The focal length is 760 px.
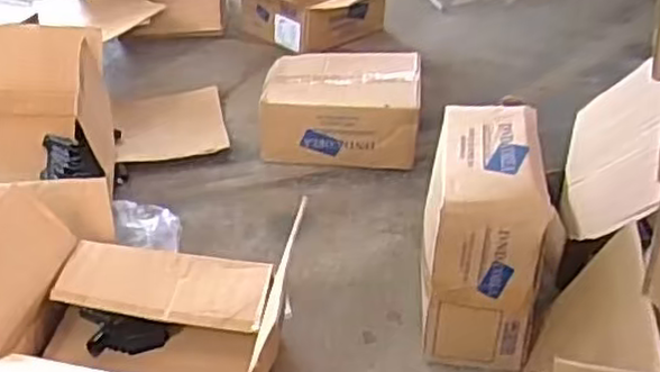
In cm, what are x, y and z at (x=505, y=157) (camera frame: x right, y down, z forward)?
(24.8, -3.8, 116.9)

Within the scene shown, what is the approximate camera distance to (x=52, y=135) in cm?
146.0

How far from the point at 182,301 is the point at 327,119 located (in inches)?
26.80

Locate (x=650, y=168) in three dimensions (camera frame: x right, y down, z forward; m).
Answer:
(0.460, -0.022, 1.209)

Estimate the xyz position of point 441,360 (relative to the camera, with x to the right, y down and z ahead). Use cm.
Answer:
(16.4, 26.5, 117.6)

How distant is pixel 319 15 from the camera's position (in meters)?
2.218

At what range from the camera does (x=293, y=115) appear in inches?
65.93

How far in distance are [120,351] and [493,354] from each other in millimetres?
553

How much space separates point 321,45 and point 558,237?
1068mm

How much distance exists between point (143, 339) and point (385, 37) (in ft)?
5.198

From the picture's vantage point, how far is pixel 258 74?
211.7 cm

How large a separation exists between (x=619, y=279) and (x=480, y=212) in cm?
19.2

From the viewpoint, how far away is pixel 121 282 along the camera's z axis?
110.3cm

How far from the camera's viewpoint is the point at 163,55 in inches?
86.90

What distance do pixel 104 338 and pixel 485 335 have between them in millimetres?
556

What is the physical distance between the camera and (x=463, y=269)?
1.093 m

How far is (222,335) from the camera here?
41.58 inches

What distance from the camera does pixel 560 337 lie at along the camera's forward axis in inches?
46.70

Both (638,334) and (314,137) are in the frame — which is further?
(314,137)
